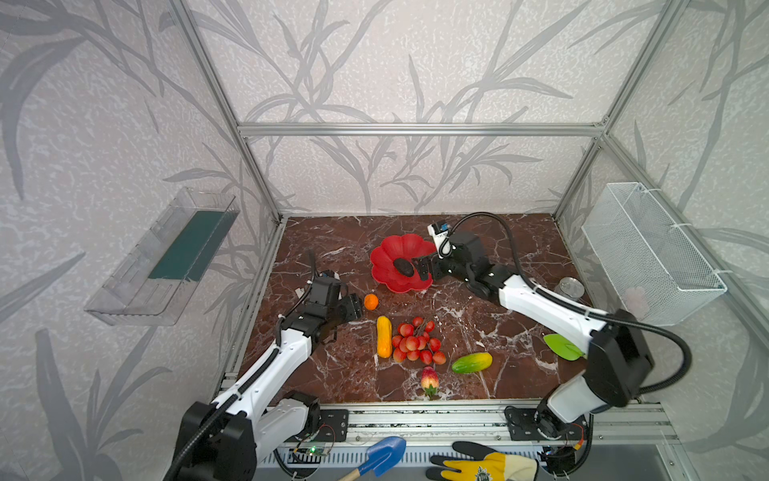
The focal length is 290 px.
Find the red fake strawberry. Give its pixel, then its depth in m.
(429, 380), 0.783 m
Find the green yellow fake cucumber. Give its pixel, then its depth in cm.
(471, 362), 81.9 cm
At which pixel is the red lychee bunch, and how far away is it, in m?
(413, 342), 0.811 m
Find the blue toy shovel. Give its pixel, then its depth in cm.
(384, 453), 71.6 cm
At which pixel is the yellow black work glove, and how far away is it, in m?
(466, 454), 0.709 m
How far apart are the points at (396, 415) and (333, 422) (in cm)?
16.4
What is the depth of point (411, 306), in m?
0.98
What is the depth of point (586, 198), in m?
1.10
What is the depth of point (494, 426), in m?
0.77
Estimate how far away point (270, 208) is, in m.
1.23
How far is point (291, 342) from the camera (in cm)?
54.9
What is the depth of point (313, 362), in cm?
86.2
